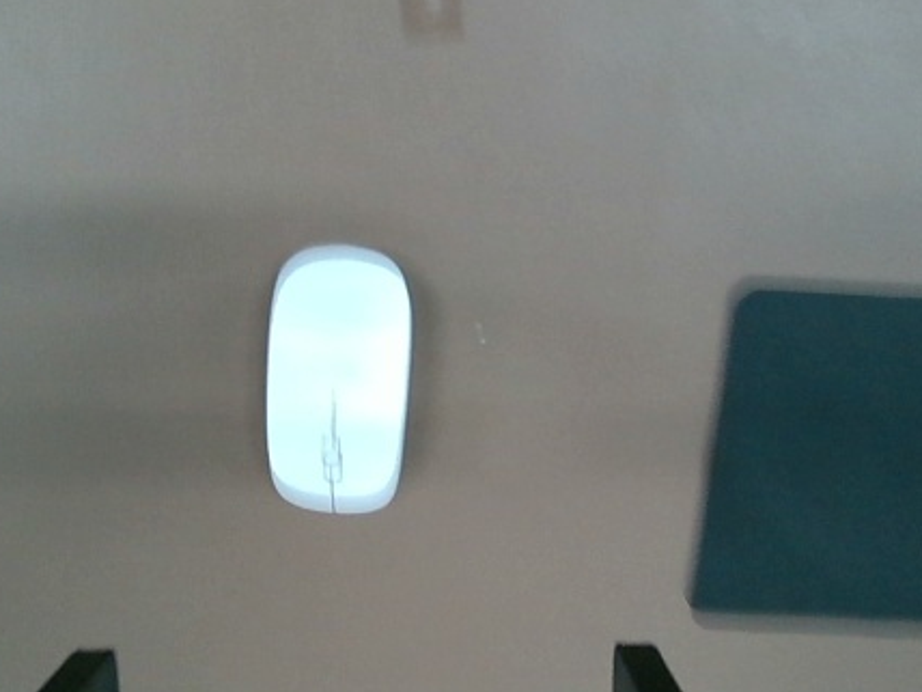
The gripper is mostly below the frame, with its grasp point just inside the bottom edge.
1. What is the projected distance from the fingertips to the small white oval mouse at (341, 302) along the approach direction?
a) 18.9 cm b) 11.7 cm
a)
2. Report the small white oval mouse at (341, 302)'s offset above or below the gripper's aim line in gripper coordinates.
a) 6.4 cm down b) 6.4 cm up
b)
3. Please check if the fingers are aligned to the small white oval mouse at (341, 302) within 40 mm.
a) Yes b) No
b)
